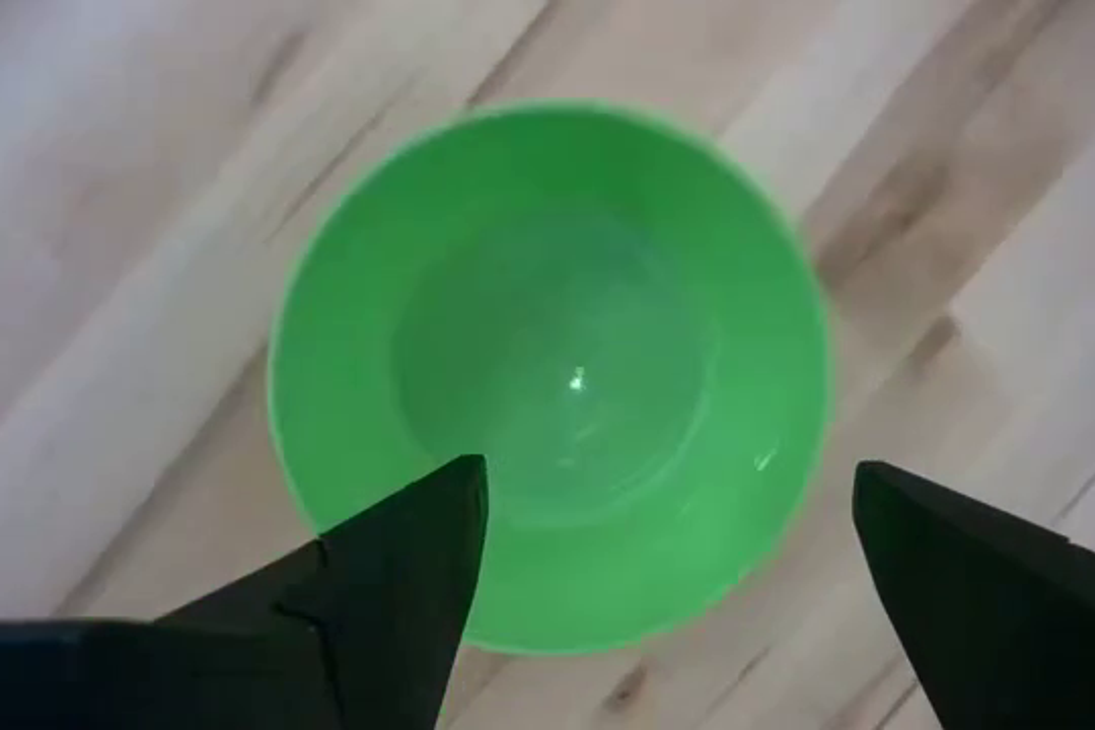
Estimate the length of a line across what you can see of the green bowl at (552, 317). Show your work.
True size: about 11.7 cm
Opposite edges: (339, 208), (781, 535)
Apparent size = sqrt((781 - 339)^2 + (535 - 208)^2) = 550 px
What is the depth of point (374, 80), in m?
0.164
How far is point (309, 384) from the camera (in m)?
0.138
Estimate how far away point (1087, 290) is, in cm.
21.1
